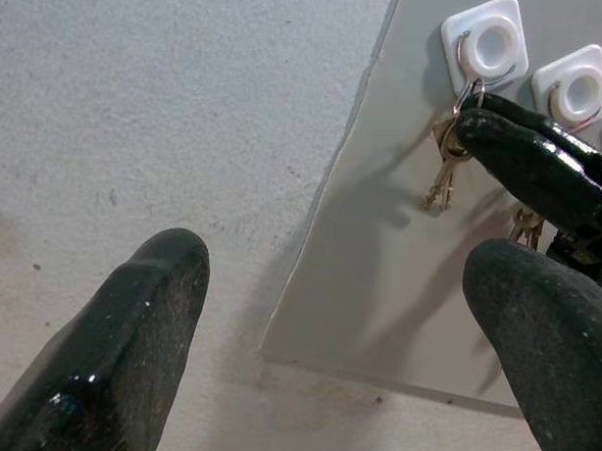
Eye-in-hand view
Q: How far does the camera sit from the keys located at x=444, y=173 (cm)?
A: 21.8
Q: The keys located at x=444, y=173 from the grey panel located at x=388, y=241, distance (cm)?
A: 4.8
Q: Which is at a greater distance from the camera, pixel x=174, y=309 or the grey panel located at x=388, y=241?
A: grey panel located at x=388, y=241
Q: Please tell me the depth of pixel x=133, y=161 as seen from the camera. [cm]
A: 19.8
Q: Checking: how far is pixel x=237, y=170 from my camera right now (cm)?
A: 20.9
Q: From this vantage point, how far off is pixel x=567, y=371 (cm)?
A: 6.6
